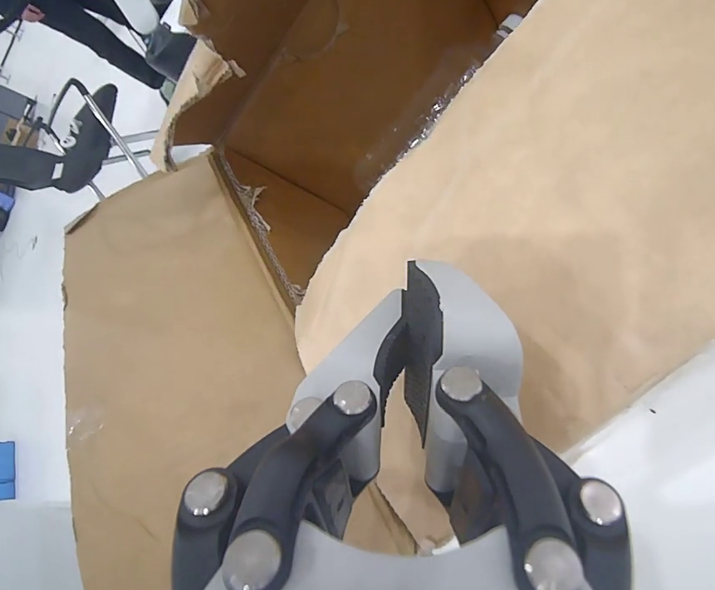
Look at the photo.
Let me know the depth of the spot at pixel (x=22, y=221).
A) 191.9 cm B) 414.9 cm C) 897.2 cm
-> B
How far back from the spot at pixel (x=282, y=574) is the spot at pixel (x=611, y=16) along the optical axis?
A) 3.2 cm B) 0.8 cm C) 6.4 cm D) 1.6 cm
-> C
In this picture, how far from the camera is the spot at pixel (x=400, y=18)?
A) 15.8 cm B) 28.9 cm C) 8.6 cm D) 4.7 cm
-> B
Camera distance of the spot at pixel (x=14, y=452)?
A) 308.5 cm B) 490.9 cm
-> A
